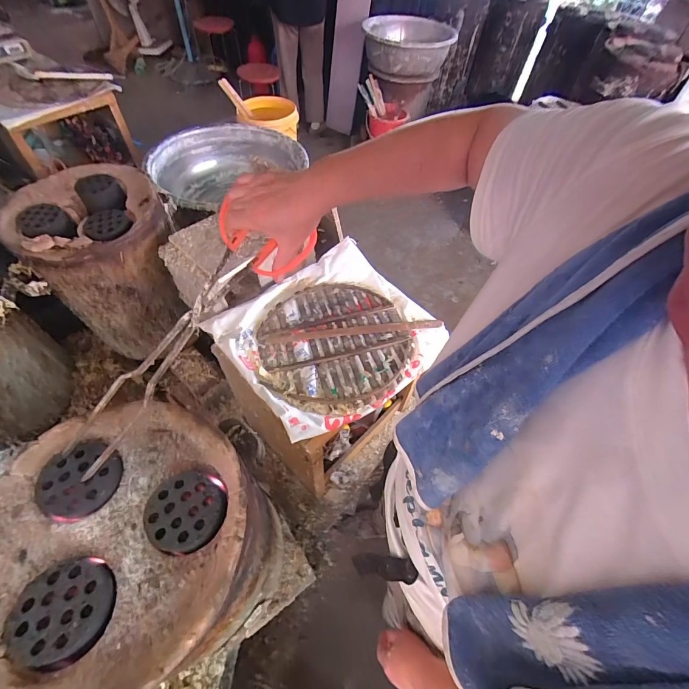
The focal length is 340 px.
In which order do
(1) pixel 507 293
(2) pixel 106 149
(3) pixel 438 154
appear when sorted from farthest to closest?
(2) pixel 106 149, (3) pixel 438 154, (1) pixel 507 293

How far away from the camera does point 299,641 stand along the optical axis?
3.348 ft

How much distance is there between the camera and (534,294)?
217 millimetres

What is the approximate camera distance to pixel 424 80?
2.14 meters

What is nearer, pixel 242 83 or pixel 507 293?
pixel 507 293

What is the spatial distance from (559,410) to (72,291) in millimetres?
1055

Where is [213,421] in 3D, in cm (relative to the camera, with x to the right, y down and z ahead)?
(-45.0, 26.6, 116.7)

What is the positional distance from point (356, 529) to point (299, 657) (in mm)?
376

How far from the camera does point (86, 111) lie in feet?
4.86

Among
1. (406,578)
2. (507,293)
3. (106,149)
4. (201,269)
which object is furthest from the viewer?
(106,149)

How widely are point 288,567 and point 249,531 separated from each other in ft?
1.46

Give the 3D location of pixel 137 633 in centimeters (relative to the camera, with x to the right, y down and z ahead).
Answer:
(-24.1, 33.7, 39.6)

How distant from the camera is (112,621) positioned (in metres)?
0.41

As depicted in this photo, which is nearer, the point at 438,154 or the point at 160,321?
the point at 438,154

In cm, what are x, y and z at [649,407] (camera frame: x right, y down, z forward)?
(13.8, 2.8, 15.4)

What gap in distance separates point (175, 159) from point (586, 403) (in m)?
1.57

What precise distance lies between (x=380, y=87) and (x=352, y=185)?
230.0 centimetres

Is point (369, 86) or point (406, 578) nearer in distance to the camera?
point (406, 578)

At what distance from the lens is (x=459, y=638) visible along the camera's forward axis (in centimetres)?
22.2

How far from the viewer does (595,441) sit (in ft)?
0.57

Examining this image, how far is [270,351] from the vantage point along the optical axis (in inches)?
32.40

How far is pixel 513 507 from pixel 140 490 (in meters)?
0.50

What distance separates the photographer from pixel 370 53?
199.5cm
